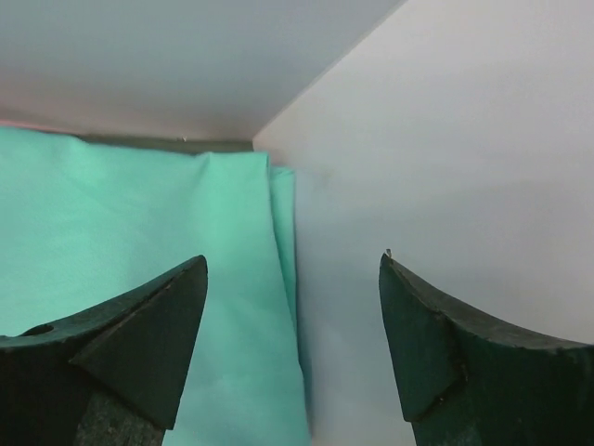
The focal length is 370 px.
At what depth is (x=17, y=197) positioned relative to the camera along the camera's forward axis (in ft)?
0.63

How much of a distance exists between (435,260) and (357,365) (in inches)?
3.19

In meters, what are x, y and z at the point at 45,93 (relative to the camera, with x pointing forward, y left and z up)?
(0.206, 0.148, 0.073)

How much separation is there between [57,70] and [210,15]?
0.302 feet

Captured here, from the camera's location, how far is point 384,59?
176 millimetres

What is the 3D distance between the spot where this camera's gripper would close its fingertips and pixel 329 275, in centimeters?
7.6

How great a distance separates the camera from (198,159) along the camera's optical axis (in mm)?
251

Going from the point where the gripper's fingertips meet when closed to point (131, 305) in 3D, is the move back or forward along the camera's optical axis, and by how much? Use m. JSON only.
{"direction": "back", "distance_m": 0.054}

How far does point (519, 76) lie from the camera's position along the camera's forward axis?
0.405 ft

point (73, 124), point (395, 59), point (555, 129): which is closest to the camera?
point (555, 129)

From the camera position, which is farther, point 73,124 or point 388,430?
point 73,124

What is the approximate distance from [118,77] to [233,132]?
0.10m

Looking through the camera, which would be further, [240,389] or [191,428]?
[240,389]

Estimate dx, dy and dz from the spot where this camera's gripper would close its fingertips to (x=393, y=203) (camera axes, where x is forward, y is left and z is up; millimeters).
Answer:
(26, -48, 27)

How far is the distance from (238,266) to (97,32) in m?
0.15

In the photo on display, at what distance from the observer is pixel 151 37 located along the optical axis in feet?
0.56

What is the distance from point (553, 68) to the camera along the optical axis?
0.12 metres

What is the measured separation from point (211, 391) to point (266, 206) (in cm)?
12.3

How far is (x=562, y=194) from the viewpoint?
113mm

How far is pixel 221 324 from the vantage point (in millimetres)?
235

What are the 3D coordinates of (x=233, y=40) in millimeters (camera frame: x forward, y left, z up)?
(178, 35, 89)

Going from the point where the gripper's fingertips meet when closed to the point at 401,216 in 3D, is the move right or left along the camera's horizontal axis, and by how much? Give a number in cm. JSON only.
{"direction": "right", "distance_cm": 5.1}

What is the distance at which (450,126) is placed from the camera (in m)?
0.15

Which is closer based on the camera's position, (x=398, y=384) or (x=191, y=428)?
(x=398, y=384)

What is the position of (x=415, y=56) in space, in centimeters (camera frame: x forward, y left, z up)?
(16.1, -4.9, 7.3)

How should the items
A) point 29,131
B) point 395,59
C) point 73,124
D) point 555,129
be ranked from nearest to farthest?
point 555,129
point 395,59
point 29,131
point 73,124

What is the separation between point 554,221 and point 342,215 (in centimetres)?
11.0
